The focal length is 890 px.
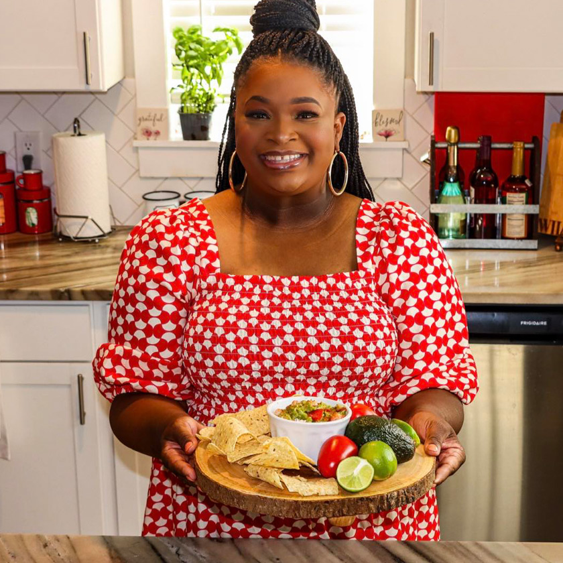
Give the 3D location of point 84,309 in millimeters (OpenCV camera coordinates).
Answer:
(-516, 75, 2326)

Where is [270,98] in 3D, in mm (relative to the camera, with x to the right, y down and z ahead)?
(-17, -288, 1393)

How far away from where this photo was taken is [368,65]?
111 inches

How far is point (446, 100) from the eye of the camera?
2.73 meters

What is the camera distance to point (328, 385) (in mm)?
1411

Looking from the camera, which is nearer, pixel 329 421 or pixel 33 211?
pixel 329 421

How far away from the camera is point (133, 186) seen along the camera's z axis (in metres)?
2.92

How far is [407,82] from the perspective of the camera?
277 centimetres

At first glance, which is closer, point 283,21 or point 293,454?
point 293,454

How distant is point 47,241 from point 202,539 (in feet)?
5.79

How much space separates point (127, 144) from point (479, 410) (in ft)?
4.64

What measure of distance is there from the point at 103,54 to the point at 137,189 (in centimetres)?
53

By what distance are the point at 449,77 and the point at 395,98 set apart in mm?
370

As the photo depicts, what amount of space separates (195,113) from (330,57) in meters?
1.40

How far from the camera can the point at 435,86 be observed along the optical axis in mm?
2449

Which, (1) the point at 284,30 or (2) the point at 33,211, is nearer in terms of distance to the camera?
(1) the point at 284,30

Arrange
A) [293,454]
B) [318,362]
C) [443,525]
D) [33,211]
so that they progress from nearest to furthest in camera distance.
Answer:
[293,454]
[318,362]
[443,525]
[33,211]

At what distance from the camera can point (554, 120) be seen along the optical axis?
276 centimetres

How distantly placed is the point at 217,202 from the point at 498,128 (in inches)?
58.0

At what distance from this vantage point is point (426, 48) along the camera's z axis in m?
2.42

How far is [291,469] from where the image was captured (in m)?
1.21

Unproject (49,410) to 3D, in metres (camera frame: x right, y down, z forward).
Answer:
(-0.63, 0.35, 2.41)

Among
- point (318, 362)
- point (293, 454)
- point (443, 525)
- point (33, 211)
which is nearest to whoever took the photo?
point (293, 454)
